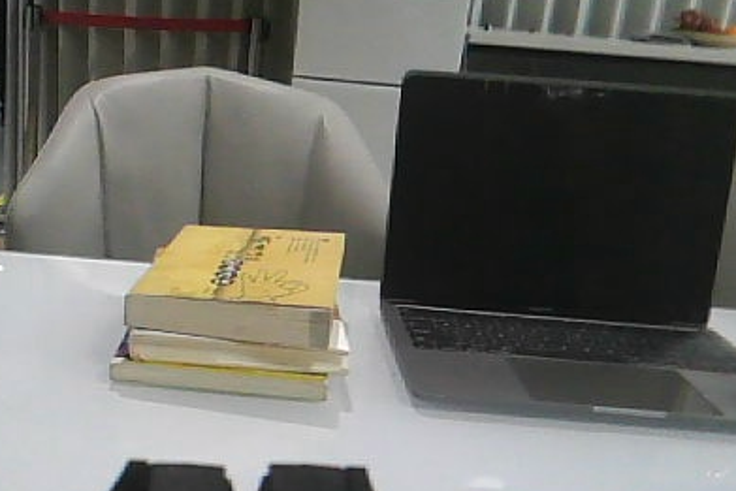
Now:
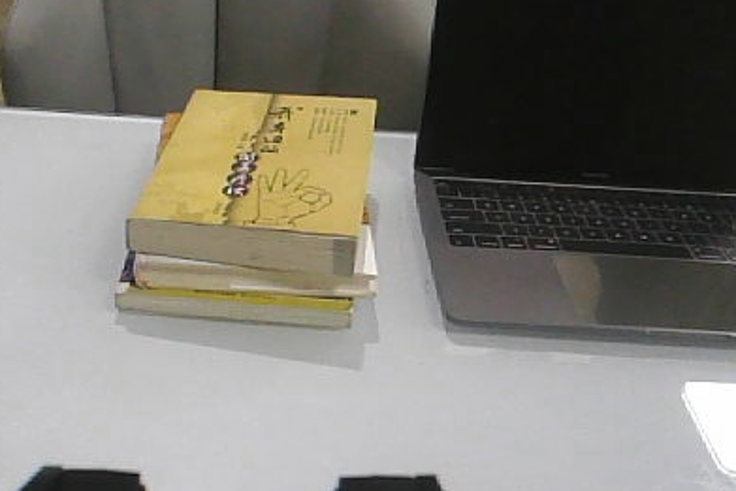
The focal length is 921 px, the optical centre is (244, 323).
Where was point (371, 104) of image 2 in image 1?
[340, 236]
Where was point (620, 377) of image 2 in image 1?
[572, 442]
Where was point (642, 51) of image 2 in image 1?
[571, 201]
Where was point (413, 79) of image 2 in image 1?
[374, 244]
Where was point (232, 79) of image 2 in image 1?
hidden
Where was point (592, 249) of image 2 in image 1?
[541, 354]
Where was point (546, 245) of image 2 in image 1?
[500, 350]
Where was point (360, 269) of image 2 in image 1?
[334, 345]
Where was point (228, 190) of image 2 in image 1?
[216, 281]
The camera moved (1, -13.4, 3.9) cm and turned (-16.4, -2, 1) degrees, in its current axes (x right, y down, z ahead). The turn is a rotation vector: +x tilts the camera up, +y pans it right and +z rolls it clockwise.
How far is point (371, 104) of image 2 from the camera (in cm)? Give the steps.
Match in image 1: (340, 236)
Lens distortion: small
Without the rotation = (340, 236) rotated by (16.4, 2, -1) degrees = (377, -49)
Parallax in y = -49 - 104 = -153 px
Pixels from centre = -49 - 323 = -372 px
Depth = (focal length * move down - pixels from centre * move ahead) / parallax = (921 * (-13.4) - (-372) * 3.9) / (-153) = (-12341.4 - (-1450.8)) / (-153) = -10890.6 / (-153) = 71.2 cm
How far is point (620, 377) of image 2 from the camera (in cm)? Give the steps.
Match in image 1: (572, 442)
Lens distortion: small
Without the rotation = (572, 442) rotated by (16.4, 2, -1) degrees = (610, 170)
Parallax in y = 170 - 377 = -207 px
Pixels from centre = 170 - 323 = -153 px
Depth = (focal length * move down - pixels from centre * move ahead) / parallax = (921 * (-13.4) - (-153) * 3.9) / (-207) = (-12341.4 - (-596.7)) / (-207) = -11744.7 / (-207) = 56.7 cm
